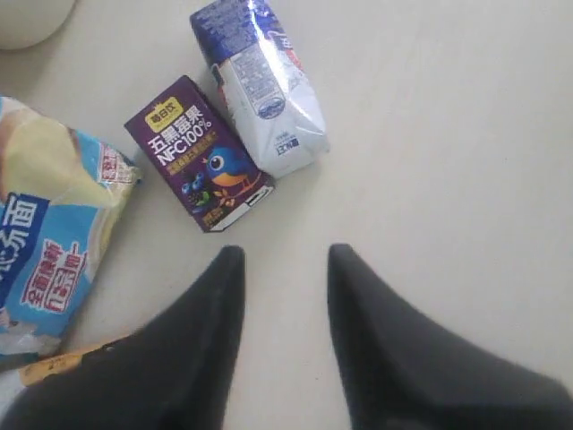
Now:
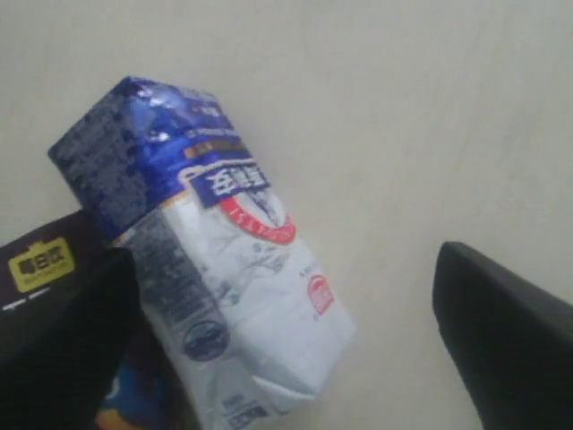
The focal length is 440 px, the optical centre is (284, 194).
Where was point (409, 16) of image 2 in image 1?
out of view
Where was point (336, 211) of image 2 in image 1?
[340, 81]
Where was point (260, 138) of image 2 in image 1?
[299, 38]
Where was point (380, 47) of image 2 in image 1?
out of view
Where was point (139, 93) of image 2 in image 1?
out of view
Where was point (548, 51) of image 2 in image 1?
out of view
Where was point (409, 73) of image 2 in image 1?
out of view
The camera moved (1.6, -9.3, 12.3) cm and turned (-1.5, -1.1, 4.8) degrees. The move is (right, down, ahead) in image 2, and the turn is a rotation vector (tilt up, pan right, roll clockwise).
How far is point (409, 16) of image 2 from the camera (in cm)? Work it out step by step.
In image 1: out of view, so can't triangulate
Depth by eye ≈ 17.2 cm
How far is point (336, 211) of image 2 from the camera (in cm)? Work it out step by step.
In image 1: (340, 81)
Lens distortion: small
Corrected for the turn = (340, 81) rotated by (1.5, 1.1, -4.8) degrees = (339, 64)
Shift in y = 64 - 211 = -147 px
Pixels from centre = 64 - 194 = -130 px
Depth = (focal length * move down - pixels from centre * move ahead) / shift = (440 * (-9.3) - (-130) * 12.3) / (-147) = (-4092 - (-1599)) / (-147) = -2493 / (-147) = 17.0 cm
